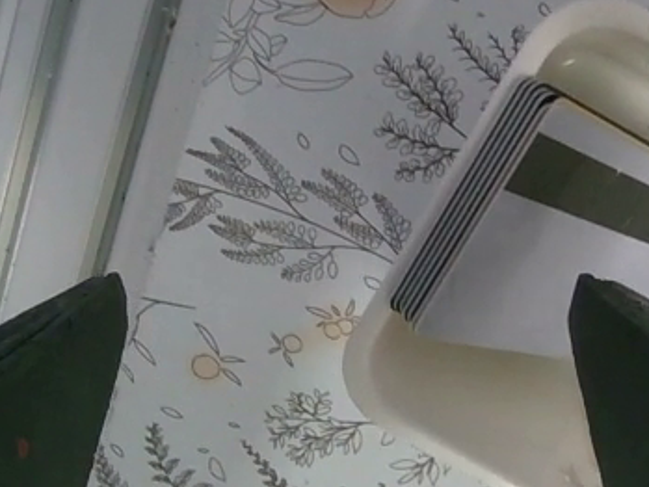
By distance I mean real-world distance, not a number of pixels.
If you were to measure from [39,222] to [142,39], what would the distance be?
71mm

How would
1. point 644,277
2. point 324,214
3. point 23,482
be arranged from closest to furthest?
point 23,482 < point 644,277 < point 324,214

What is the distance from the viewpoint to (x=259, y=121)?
22.0 centimetres

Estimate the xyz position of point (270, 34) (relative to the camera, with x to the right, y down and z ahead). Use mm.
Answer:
(-14, -57, 214)

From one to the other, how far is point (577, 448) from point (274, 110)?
0.391ft

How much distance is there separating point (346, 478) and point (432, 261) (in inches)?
4.26

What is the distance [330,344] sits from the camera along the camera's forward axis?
23.4 centimetres

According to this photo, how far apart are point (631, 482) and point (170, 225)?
6.00 inches

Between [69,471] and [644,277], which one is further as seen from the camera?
[644,277]

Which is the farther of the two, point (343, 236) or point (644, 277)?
point (343, 236)

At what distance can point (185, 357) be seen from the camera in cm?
24.2

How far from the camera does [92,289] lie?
0.135m

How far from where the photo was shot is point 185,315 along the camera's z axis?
0.239 m

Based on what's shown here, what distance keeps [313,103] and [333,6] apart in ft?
0.086

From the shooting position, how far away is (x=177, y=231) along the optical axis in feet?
0.767

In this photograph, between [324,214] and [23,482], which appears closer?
[23,482]

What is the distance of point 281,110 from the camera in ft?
0.717

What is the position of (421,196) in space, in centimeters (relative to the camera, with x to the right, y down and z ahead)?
(2.7, -1.3, 21.8)

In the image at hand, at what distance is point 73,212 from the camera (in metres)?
0.260

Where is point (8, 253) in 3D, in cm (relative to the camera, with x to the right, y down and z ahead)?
(-10.6, 0.3, 27.5)

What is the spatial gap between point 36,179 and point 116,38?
0.055 meters

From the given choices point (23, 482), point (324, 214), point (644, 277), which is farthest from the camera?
point (324, 214)

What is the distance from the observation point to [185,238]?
0.234 metres
